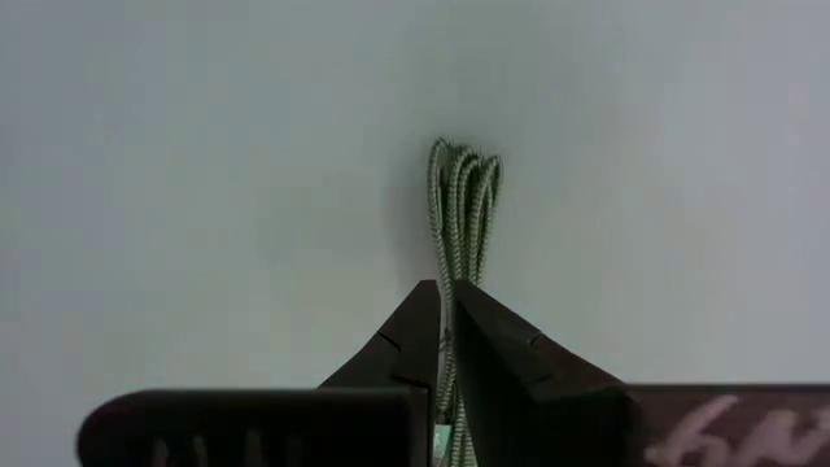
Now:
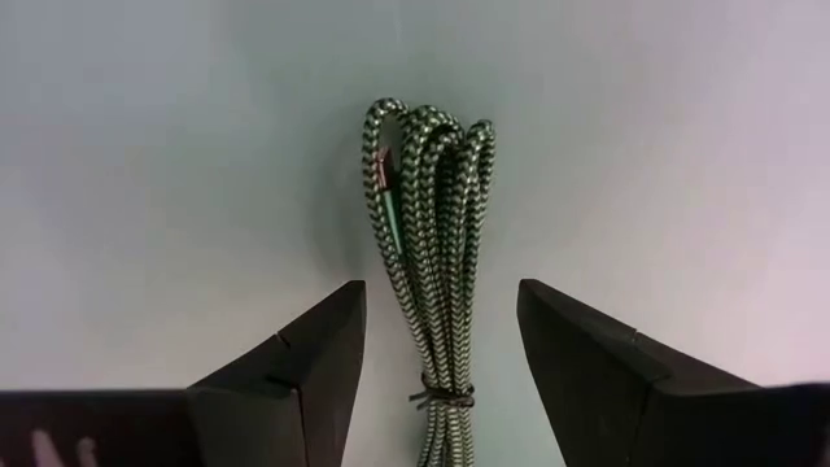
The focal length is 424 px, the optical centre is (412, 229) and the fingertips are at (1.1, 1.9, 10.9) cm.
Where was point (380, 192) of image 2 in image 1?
[436, 192]
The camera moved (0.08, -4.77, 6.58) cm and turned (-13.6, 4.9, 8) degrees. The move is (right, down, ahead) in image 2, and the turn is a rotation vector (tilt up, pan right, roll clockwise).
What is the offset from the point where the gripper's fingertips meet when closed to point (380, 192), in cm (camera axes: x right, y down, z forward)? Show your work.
Same point in image 1: (436, 192)
Lens distortion: small
Without the rotation = (436, 192) rotated by (13.6, -4.9, -8) degrees = (387, 86)
Shift in y = 86 - 192 = -106 px
Pixels from centre = 86 - 229 = -143 px
Depth = (focal length × move down - pixels from centre × move ahead) / shift = (424 × (-4.77) - (-143) × 6.58) / (-106) = (-2022.48 - (-940.94)) / (-106) = -1081.54 / (-106) = 10.2 cm
Right of the camera = (x - centre x) × depth / focal length = (380 - 412) × 10.2 / 424 = -0.8 cm
Down from the camera = (y - centre y) × depth / focal length = (192 - 229) × 10.2 / 424 = -0.9 cm
Offset = (right, down, depth) - fingertips = (-0.8, -0.9, 10.2) - (1.1, 1.9, 10.9) = (-1.9, -2.8, -0.7) cm
Between the fingers? no
